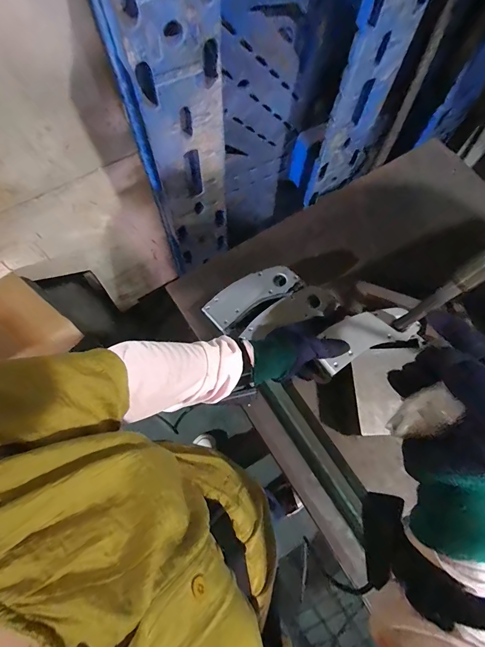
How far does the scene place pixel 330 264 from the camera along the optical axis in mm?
739

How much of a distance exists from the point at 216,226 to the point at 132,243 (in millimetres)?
322

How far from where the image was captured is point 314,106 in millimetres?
843

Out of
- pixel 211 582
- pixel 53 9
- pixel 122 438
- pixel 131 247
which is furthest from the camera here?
pixel 131 247

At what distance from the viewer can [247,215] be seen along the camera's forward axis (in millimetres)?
1110

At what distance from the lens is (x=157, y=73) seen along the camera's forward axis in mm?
490

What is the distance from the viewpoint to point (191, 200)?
0.762 m

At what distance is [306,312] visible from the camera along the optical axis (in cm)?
59.4

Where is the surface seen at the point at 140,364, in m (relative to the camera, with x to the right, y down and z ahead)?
(-0.117, 0.047, 0.389)

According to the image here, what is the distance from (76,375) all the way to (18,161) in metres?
0.575

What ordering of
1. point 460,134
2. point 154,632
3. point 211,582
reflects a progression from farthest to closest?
point 460,134 → point 211,582 → point 154,632

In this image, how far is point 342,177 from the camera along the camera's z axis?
0.980m

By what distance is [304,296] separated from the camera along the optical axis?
1.987 feet

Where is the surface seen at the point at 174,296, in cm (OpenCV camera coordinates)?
(-13.9, -5.5, 70.0)

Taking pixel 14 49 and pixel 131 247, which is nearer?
pixel 14 49

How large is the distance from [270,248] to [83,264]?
599 mm

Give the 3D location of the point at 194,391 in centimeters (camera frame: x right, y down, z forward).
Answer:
(-6.2, 8.8, 44.0)

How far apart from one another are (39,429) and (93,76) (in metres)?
0.637

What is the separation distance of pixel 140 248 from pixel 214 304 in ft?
1.857

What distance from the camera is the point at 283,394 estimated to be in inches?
23.09

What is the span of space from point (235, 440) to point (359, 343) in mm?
923

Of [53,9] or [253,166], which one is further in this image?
[253,166]

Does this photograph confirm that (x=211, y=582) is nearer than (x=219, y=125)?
Yes
